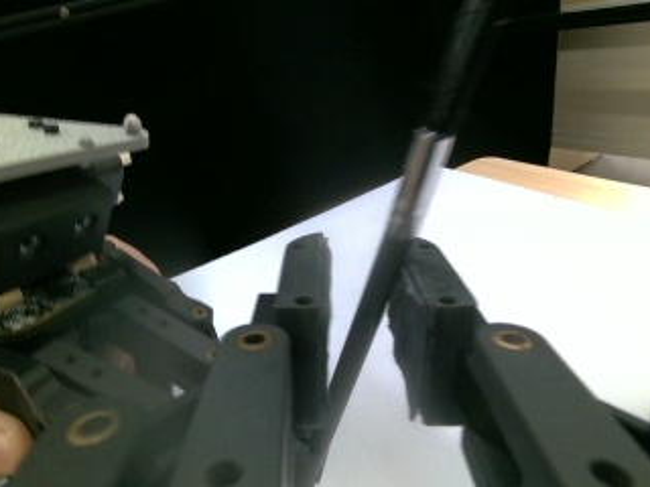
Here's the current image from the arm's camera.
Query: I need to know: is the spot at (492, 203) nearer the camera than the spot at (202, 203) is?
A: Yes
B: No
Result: A
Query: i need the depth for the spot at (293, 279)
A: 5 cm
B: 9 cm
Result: B
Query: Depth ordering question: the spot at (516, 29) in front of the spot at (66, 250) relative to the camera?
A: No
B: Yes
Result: A
